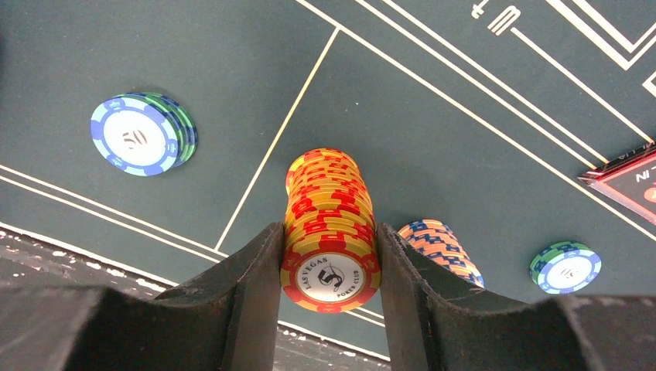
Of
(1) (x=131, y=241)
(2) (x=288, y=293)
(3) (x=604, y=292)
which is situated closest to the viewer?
(2) (x=288, y=293)

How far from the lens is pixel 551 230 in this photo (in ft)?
0.697

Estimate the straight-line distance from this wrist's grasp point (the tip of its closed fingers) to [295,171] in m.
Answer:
0.050

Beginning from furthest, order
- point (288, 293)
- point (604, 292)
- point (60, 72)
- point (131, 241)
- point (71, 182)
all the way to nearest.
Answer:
point (604, 292), point (131, 241), point (71, 182), point (60, 72), point (288, 293)

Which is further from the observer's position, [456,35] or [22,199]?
[22,199]

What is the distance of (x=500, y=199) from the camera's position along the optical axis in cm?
19.9

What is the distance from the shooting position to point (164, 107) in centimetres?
15.6

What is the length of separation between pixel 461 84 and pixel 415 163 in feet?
0.151

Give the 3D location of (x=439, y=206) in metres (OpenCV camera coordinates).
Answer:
(0.062, 0.010, 0.200)

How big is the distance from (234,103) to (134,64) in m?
0.048

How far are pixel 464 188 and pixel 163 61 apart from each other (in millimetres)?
170

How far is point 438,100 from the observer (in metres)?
0.167

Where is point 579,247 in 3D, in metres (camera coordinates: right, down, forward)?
(0.156, 0.037, 0.211)

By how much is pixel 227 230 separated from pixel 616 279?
0.272 meters

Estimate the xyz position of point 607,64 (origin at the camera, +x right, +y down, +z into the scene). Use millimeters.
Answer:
(132, -61, 160)

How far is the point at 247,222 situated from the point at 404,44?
131 mm

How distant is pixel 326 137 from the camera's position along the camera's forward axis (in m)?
0.176

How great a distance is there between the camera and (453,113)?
0.171 meters

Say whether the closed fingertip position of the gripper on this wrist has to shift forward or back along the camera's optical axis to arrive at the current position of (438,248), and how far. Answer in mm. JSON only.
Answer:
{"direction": "forward", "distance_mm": 32}

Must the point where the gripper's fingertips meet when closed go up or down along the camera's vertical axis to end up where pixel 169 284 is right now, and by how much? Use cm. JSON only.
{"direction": "down", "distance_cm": 3.9}

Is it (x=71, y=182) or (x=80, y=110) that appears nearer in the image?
(x=80, y=110)

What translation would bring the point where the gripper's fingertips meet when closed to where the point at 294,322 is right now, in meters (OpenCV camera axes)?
(-0.028, 0.074, 0.104)

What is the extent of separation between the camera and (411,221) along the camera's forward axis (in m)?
0.205

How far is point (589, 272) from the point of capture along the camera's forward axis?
8.61 inches

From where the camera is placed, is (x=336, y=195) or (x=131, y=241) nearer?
(x=336, y=195)

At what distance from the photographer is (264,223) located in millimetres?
203

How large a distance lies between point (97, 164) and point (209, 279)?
0.463 feet
